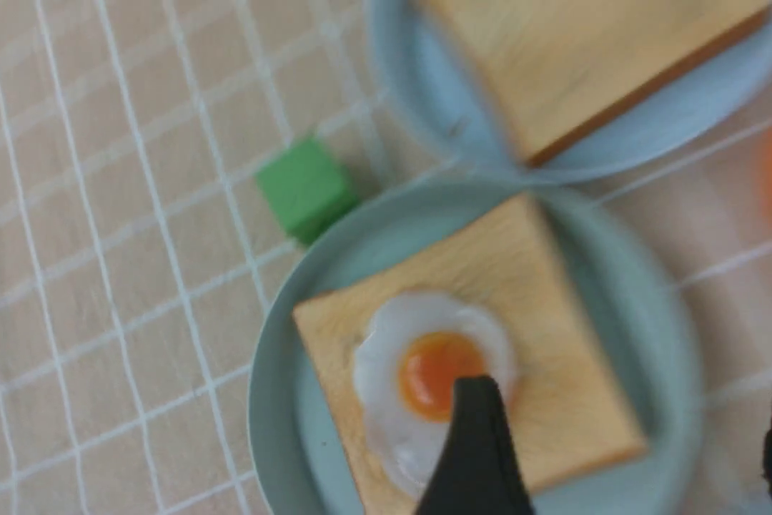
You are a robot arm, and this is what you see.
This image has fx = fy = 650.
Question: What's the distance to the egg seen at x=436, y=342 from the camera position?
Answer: Seen from the camera, the egg seen at x=436, y=342 lies at a depth of 27.6 centimeters.

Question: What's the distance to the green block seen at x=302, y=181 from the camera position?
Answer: Seen from the camera, the green block seen at x=302, y=181 lies at a depth of 29.8 centimeters.

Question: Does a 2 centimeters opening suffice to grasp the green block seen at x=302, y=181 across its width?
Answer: No

